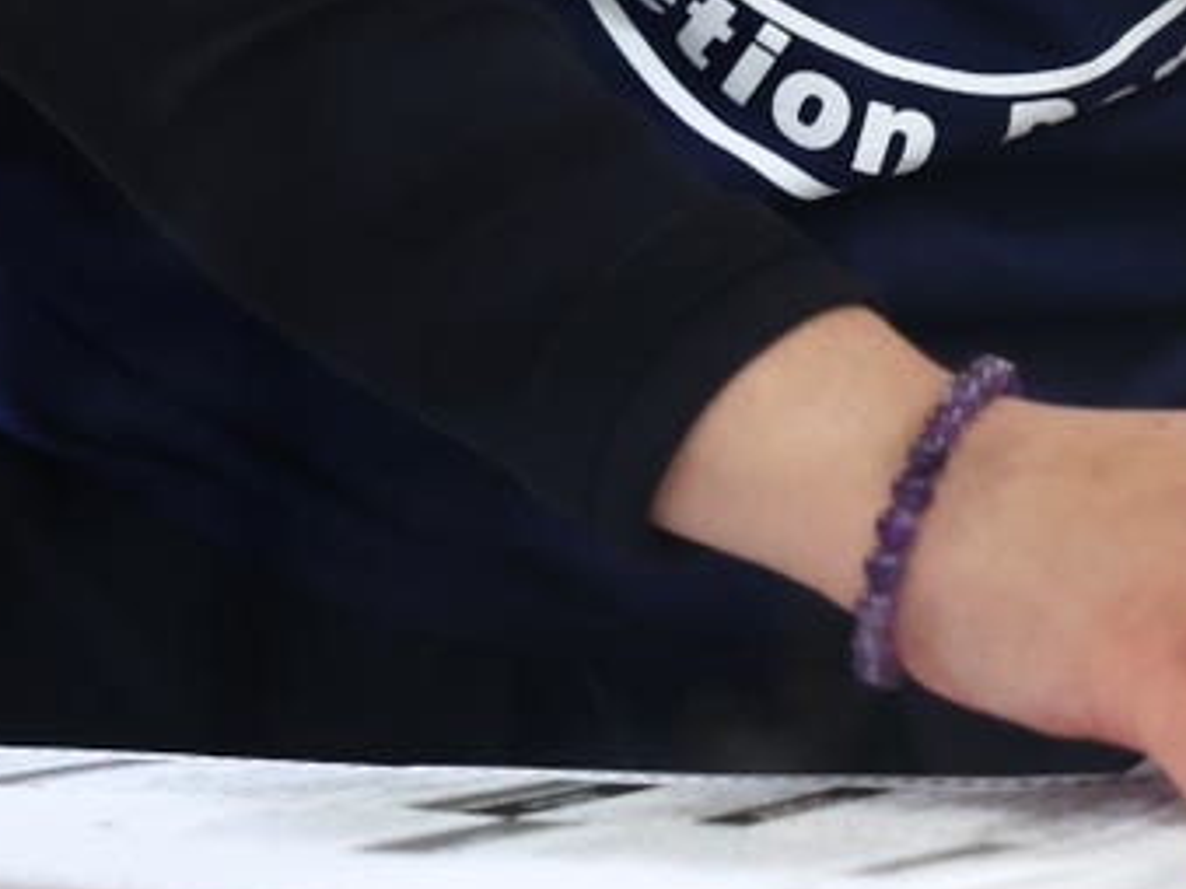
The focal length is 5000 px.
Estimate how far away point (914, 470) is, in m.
0.93
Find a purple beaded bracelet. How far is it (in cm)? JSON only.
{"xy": [911, 509], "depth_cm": 93.4}
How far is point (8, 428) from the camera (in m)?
1.16
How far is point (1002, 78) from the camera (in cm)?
109.8
